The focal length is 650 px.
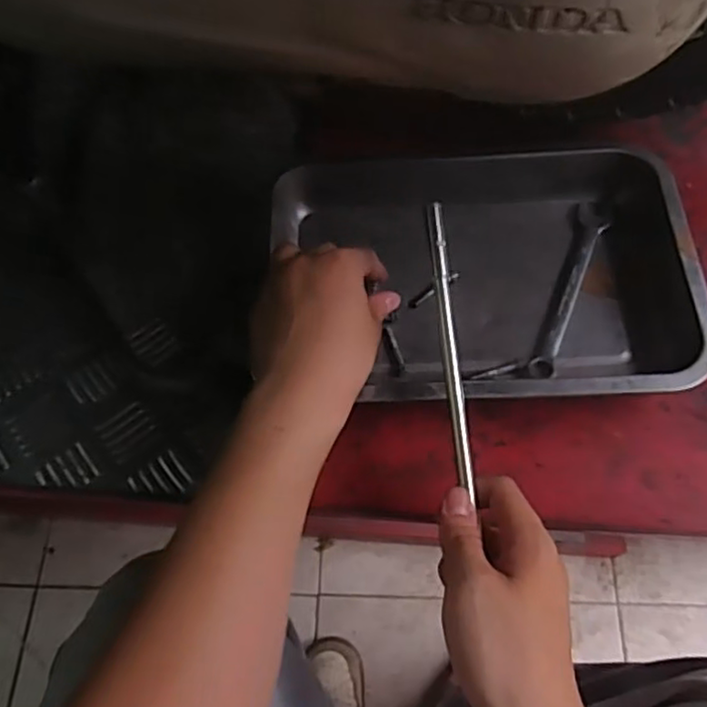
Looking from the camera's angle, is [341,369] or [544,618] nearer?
[544,618]

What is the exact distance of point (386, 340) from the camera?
48.0cm

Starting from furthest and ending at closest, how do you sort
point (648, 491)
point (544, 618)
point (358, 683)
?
point (358, 683), point (648, 491), point (544, 618)

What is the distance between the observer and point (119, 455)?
457 millimetres

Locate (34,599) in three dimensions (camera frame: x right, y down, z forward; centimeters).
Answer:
(-44.9, 34.7, 92.0)

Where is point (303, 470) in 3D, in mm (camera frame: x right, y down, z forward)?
(-27, 64, 359)

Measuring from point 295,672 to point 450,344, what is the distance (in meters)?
0.25

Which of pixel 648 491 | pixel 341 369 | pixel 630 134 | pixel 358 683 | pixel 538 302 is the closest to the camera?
pixel 341 369

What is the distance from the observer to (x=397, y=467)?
0.45 meters

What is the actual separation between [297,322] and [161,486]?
0.517 ft

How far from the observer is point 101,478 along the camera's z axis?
455 millimetres

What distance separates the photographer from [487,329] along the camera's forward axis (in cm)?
48.8

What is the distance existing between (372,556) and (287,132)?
0.58 metres

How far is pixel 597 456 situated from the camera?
0.44 m

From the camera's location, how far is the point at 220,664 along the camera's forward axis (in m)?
0.31

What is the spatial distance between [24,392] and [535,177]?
17.05 inches

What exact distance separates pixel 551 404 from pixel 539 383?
3.8 centimetres

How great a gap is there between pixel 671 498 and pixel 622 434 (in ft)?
0.16

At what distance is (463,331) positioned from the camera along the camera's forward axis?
19.22 inches

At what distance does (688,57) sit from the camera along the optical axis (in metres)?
0.45

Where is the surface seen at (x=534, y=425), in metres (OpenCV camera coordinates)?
(0.124, 0.049, 0.446)

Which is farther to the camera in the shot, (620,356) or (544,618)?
(620,356)

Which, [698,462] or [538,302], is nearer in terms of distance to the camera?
[698,462]
